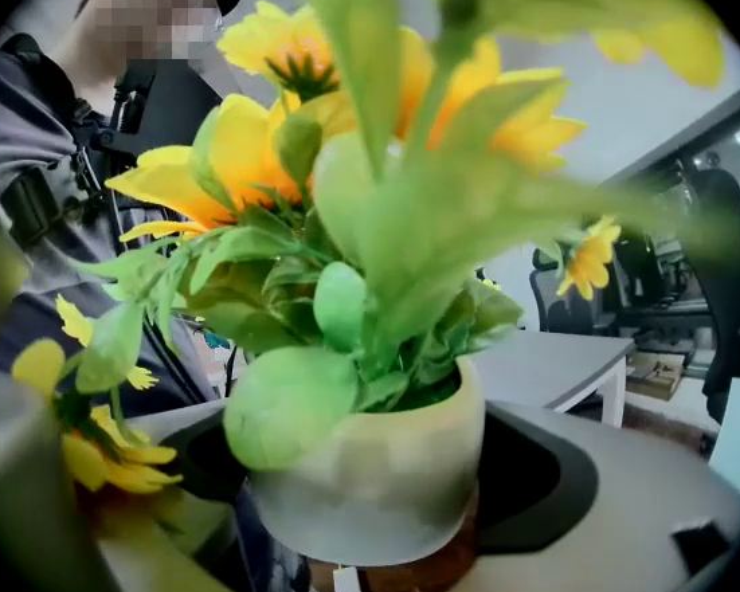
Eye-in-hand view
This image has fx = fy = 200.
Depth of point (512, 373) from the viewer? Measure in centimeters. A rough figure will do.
45 cm.

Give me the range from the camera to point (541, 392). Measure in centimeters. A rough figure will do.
33 cm.

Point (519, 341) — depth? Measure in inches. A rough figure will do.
26 in.

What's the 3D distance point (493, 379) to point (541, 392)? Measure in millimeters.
146 mm.

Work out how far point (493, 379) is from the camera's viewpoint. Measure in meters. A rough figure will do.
0.47 m.

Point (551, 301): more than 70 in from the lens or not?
Nope.

